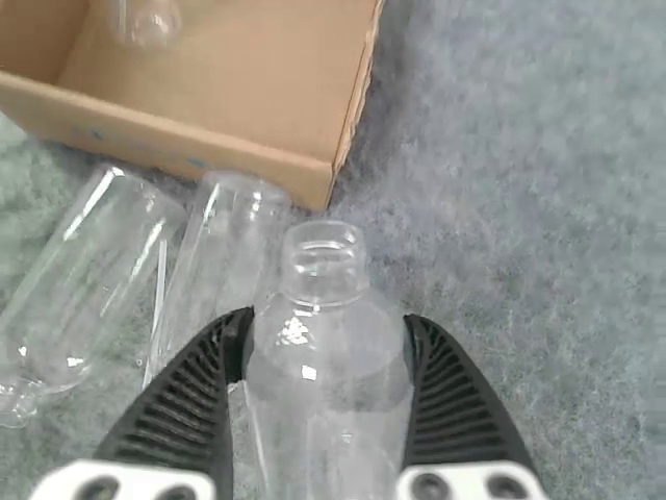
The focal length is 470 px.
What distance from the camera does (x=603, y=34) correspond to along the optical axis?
0.278m

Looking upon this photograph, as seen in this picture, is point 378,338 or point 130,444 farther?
point 378,338

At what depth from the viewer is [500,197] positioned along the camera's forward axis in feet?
0.807

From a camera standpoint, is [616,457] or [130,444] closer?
[130,444]

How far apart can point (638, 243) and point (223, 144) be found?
0.704 ft

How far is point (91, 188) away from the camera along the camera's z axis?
0.236 metres

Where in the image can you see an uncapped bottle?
[317,365]

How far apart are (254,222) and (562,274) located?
0.511 ft

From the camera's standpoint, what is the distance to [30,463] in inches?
8.21

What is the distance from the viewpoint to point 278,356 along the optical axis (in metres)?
0.131

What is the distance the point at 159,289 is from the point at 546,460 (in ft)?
0.648

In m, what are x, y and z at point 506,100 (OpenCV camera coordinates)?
(0.097, -0.081, 0.261)

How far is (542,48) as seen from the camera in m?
0.273

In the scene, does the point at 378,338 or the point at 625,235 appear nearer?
the point at 378,338

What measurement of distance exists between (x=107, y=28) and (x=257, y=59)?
0.082 metres

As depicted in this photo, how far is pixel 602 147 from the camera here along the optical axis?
258mm

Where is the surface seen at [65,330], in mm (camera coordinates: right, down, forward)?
(-122, 38, 220)

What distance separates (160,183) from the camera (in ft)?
0.782
